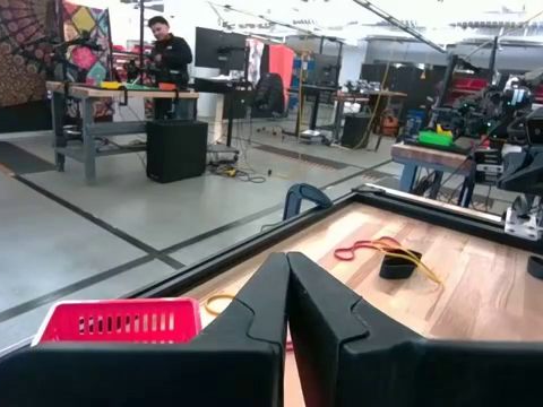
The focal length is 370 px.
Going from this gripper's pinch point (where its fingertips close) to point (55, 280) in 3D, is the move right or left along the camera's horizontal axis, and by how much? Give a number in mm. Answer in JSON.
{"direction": "left", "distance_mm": 1143}

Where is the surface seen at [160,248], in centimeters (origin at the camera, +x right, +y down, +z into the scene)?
(-72.6, 29.0, 235.1)

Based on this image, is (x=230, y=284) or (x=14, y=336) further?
(x=14, y=336)

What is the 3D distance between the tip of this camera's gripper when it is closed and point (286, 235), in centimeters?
47.9

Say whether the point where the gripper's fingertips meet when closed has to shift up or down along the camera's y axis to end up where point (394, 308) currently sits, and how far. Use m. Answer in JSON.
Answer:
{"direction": "down", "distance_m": 0.102}

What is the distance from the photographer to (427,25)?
431.8 cm

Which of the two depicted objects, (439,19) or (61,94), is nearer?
(61,94)

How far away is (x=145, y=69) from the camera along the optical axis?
3.36 metres

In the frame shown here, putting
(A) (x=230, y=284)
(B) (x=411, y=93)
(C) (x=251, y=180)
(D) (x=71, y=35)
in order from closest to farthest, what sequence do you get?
(A) (x=230, y=284), (D) (x=71, y=35), (C) (x=251, y=180), (B) (x=411, y=93)

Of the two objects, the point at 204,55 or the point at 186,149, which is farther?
the point at 204,55

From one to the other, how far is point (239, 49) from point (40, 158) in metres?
2.57

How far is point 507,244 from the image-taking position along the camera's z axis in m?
0.67

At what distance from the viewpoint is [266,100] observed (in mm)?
4801

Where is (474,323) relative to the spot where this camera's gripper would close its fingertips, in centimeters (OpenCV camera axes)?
(22.5, 11.7, 31.4)

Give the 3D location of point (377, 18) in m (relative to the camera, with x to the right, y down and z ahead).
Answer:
(1.366, -2.399, 4.813)

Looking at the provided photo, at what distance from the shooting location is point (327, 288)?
8.0 centimetres

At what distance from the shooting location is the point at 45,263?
6.583ft

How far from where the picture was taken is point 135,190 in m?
3.31

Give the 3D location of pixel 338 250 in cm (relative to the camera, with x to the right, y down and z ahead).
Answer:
(10.3, 7.2, 56.9)

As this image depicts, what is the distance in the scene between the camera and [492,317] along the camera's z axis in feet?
1.45

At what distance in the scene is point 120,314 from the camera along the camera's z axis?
28.4 centimetres

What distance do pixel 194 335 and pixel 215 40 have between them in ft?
14.69

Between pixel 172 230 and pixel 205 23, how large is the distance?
318.4 centimetres

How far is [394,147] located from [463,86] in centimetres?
141.2

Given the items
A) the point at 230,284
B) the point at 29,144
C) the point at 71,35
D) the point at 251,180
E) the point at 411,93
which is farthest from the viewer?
the point at 411,93

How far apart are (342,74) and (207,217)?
3.50 m

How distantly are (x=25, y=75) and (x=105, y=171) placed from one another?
165.3cm
